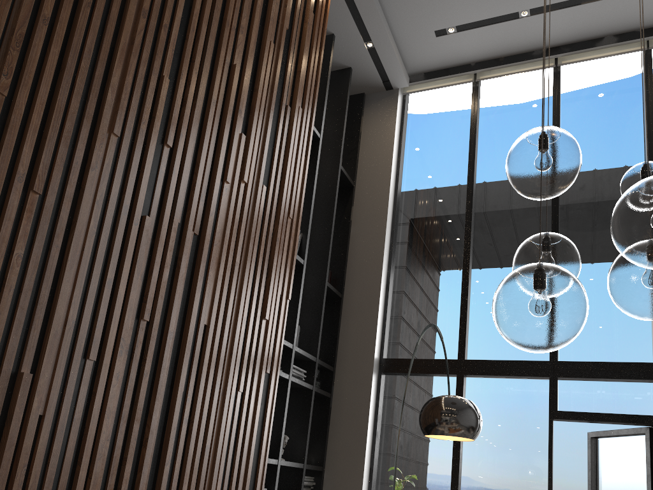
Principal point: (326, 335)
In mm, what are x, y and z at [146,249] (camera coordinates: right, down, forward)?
(-1002, -481, 3117)

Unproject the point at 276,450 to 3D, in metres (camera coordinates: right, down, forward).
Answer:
(-0.43, 0.99, 4.83)

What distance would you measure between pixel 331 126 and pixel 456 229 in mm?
1801

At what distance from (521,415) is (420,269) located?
1.89 m

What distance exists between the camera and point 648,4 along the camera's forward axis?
5.36 meters

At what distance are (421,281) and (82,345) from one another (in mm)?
4096

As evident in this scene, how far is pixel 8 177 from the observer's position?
7.78 feet

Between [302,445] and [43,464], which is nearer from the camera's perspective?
[43,464]

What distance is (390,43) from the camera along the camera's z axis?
19.5 feet

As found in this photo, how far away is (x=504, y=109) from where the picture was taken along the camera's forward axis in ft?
20.5

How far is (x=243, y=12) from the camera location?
13.1 feet

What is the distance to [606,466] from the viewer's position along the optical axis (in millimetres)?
5346

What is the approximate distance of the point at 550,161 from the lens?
1765 millimetres

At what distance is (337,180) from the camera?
19.6ft

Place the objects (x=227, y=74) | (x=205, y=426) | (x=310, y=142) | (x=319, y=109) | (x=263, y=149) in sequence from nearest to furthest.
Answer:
(x=205, y=426) → (x=227, y=74) → (x=263, y=149) → (x=310, y=142) → (x=319, y=109)

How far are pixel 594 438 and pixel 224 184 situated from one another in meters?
4.31

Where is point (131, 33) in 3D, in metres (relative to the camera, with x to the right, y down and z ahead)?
(-1.05, -1.63, 3.01)

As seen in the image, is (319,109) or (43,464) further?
(319,109)

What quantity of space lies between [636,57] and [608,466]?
4207mm

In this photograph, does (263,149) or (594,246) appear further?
(594,246)

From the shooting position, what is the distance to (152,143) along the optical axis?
3128 millimetres

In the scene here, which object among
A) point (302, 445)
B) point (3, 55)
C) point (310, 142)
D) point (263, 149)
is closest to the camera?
point (3, 55)

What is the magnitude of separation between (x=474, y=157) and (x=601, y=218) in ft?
4.87
